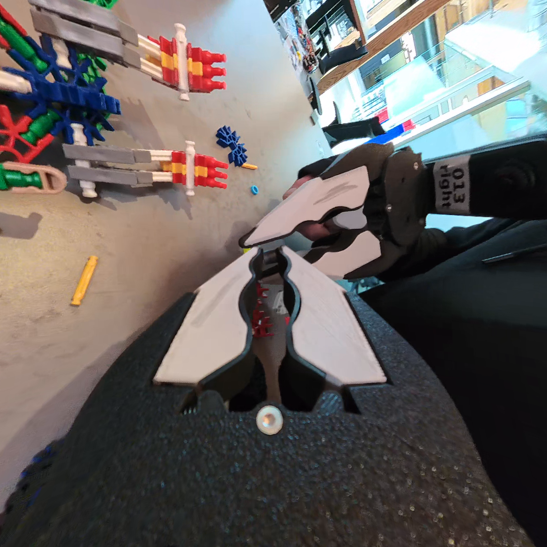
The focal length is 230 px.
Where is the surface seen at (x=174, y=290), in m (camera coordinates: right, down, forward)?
(-0.066, 0.012, 0.154)

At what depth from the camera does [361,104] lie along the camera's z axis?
450.3cm

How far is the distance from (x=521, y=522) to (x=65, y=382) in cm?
27.1

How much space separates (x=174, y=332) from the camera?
0.078 meters

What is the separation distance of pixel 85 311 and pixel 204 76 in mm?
148

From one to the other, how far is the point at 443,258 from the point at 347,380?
0.379 metres

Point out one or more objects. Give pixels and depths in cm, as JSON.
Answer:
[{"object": "yellow rod", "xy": [84, 280], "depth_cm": 11.4}]

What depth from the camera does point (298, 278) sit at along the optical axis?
0.341ft

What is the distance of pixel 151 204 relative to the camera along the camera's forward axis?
154mm

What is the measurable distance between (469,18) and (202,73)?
6.571 m

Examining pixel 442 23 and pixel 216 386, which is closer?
pixel 216 386

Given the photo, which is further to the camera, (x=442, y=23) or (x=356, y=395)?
(x=442, y=23)

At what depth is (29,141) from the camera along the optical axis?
9.6 centimetres

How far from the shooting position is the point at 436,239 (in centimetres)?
35.3

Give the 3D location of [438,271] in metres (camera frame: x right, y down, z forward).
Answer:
(0.207, -0.002, 0.289)

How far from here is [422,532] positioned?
37 mm

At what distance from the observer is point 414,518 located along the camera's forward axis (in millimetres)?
39
